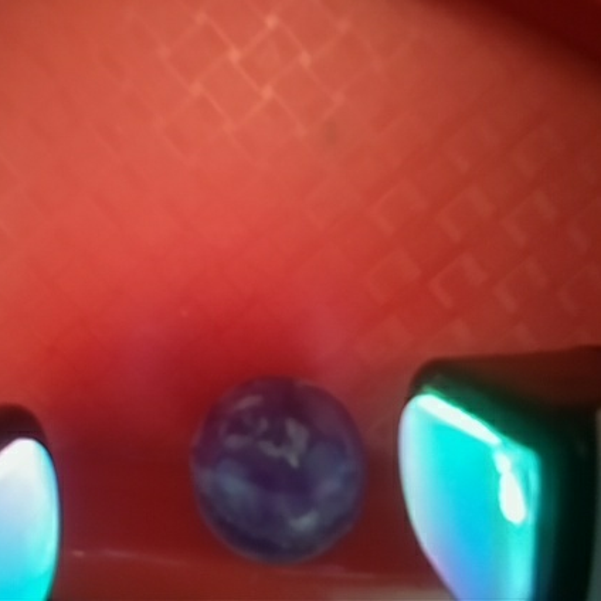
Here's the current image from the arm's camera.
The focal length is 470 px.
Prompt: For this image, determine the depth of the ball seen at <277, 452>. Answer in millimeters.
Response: 61 millimeters.

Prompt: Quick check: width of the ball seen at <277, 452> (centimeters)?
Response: 2.4 centimeters.

